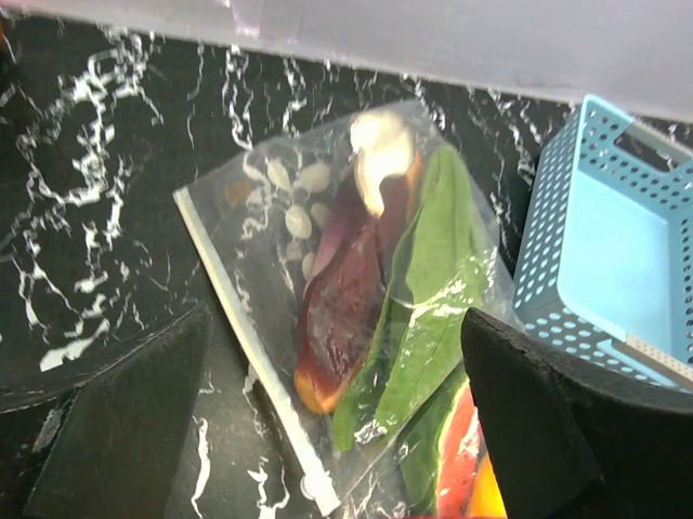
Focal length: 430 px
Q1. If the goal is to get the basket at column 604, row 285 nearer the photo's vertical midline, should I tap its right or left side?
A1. right

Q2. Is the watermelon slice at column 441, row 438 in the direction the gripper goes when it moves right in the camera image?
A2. yes

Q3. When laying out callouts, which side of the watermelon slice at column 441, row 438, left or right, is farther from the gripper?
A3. right

